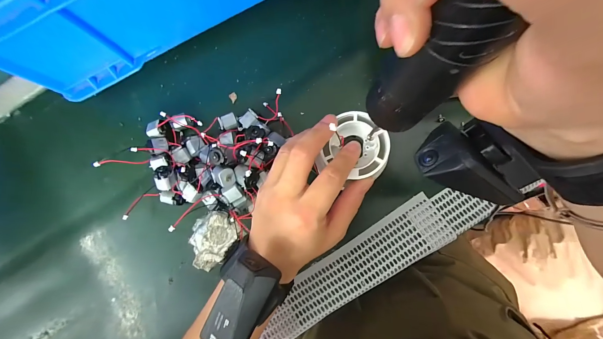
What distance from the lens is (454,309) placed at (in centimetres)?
31.2

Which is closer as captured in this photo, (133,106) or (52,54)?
(52,54)

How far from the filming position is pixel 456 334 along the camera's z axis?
283 mm

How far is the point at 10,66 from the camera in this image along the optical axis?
24.2 centimetres

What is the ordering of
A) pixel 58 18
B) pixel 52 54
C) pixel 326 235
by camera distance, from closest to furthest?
pixel 326 235, pixel 58 18, pixel 52 54

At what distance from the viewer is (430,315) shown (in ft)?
1.008

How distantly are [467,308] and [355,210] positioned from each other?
243mm

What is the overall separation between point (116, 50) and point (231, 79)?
12.1 centimetres

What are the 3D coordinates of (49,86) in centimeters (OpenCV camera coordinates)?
(-27.8, -9.1, 27.9)

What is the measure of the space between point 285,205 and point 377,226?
5.25 inches

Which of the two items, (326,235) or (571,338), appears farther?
(571,338)

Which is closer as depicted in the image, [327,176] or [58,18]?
[327,176]

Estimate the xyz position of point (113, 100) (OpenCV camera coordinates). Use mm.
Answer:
(-234, -86, 316)

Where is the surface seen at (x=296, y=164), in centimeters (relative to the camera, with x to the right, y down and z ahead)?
(-0.4, -0.3, 17.8)

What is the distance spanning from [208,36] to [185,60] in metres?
0.042

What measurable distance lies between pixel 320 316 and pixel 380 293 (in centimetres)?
12.2

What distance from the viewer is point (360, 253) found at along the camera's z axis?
0.882 feet

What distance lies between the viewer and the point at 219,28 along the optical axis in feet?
1.018

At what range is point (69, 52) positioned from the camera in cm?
25.9

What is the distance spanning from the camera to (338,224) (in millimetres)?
201

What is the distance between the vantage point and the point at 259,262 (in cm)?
17.5

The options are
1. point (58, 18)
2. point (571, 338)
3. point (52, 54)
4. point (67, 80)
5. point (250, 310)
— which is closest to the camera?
point (250, 310)

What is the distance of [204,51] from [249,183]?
0.188 metres
